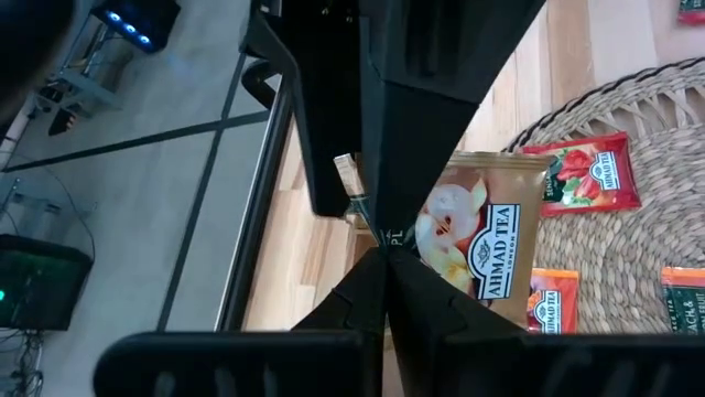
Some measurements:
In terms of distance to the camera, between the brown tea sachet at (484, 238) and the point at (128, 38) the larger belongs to the point at (128, 38).
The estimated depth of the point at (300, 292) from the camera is 0.40 metres.
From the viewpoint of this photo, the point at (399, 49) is 0.08 metres away.
